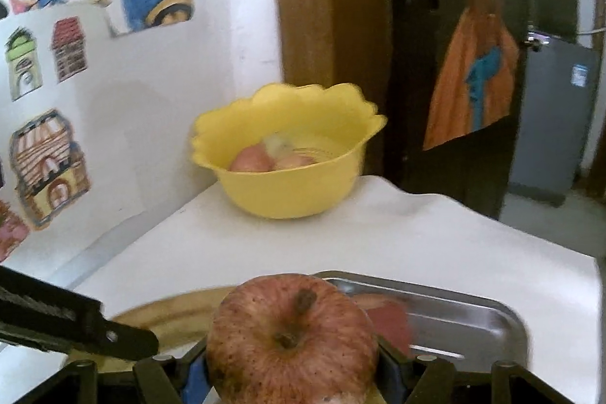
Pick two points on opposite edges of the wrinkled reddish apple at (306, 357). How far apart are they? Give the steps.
Physical span ≈ 5.2 cm
Endpoints: (207, 357), (377, 357)
Span in pixels = 377 - 207 = 170 px
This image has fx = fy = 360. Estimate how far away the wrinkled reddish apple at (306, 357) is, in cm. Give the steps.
Distance from the camera = focal length · physical span / span in pixels = 360 · 5.2 / 170 = 11.0 cm
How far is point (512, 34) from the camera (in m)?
0.808
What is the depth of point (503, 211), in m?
1.494
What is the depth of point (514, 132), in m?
1.128
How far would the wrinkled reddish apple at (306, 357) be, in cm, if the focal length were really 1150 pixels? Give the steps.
Distance from the camera = focal length · physical span / span in pixels = 1150 · 5.2 / 170 = 35.2 cm
